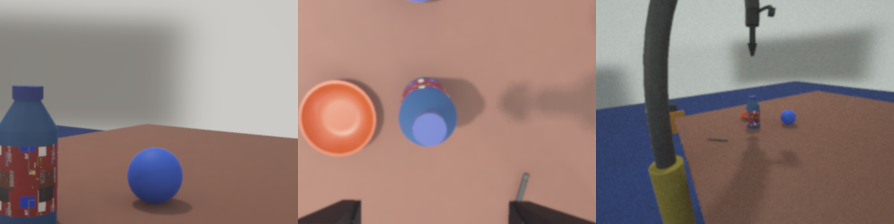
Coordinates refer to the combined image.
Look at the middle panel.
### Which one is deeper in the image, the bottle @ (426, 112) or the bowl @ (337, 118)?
The bowl, by depth.

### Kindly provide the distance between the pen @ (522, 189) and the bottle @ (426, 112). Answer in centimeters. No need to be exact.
About 23 centimeters, straight-line.

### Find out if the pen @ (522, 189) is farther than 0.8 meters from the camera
no

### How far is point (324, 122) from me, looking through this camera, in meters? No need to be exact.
Maybe 0.43 meters.

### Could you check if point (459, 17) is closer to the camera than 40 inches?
yes

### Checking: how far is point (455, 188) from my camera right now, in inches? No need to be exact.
I'd estimate 19 inches.

